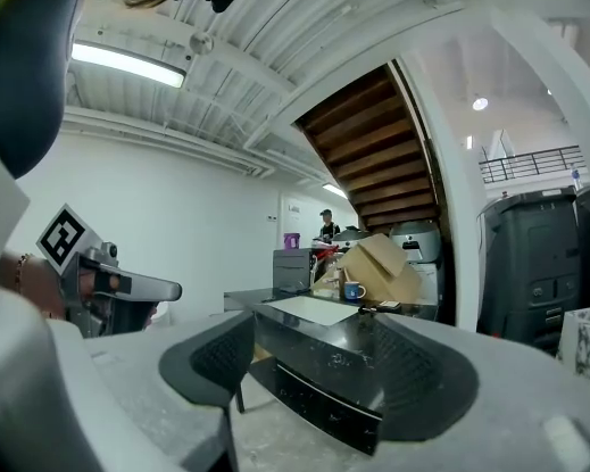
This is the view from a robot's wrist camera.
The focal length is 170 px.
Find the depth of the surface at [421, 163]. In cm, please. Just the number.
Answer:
168
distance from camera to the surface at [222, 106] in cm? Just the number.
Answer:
166
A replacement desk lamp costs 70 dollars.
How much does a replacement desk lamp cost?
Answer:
70 dollars
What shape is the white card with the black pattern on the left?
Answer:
Square
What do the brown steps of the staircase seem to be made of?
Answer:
Wood
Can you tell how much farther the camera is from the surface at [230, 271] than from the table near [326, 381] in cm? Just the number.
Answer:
224
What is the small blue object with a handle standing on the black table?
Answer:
A mug
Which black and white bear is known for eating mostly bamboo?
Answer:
The giant panda
